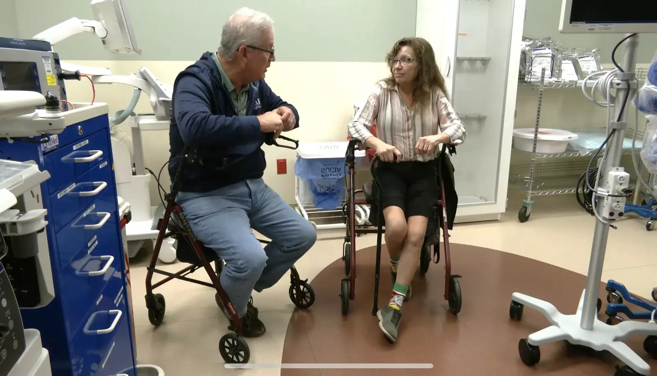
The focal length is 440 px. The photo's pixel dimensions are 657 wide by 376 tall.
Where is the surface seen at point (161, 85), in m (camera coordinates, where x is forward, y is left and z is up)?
(2.41, 0.91, 0.56)

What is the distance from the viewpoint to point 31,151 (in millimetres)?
910

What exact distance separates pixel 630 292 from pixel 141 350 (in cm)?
240

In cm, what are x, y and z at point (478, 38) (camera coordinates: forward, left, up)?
(330, -112, 111)

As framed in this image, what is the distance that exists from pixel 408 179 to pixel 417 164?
0.29ft

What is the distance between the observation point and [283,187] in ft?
11.5

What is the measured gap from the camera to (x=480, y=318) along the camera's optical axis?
6.75ft

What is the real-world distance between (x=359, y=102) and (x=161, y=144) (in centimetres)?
147

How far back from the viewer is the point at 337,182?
3113mm

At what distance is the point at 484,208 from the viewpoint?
329 cm

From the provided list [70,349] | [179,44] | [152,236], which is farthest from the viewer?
[179,44]

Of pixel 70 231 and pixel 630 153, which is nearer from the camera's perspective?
pixel 70 231

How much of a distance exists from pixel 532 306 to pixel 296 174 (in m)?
1.71

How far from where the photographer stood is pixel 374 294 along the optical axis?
211cm

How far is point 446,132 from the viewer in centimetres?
210

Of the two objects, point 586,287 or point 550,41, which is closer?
point 586,287

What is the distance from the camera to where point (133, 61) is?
3006 mm

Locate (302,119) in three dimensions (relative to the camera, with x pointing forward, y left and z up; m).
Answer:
(3.40, 0.20, 0.52)

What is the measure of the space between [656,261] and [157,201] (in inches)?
131

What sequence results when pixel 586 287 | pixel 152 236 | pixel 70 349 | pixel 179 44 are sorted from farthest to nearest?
1. pixel 179 44
2. pixel 152 236
3. pixel 586 287
4. pixel 70 349

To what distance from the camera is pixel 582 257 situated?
2.77m

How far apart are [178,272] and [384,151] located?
1.07m

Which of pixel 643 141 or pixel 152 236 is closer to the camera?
pixel 643 141
